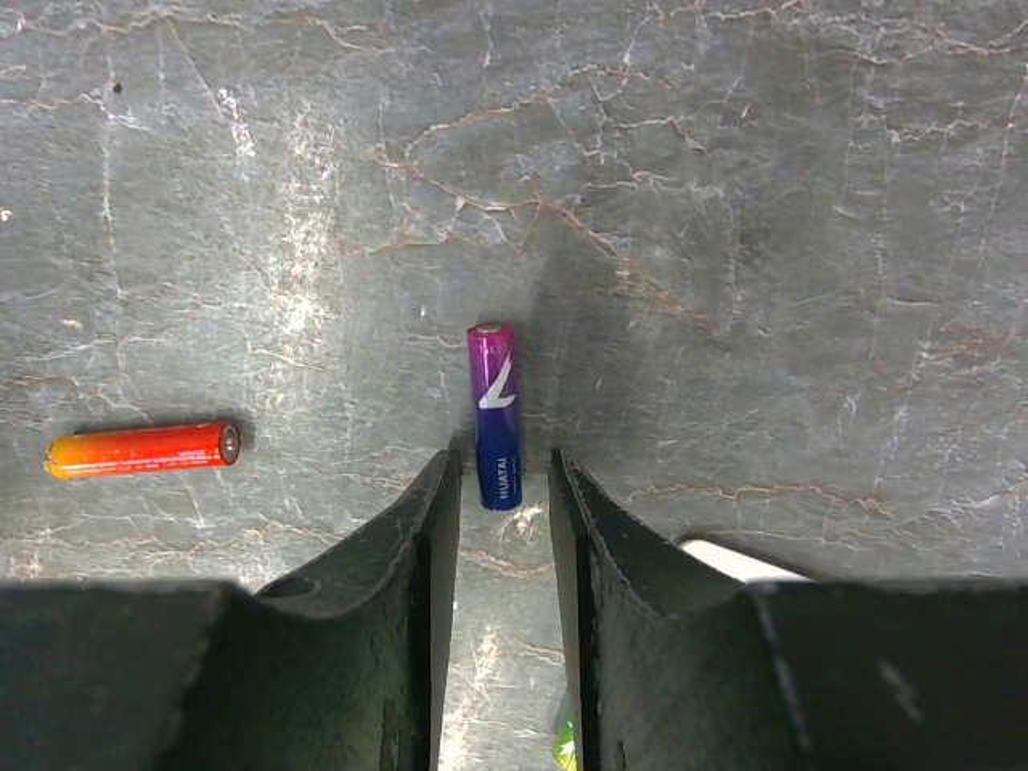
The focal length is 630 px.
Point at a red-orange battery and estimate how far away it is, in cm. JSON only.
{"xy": [180, 448], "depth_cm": 14.3}
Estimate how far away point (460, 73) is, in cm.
12.5
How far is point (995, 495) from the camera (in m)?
0.152
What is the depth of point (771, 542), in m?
0.158
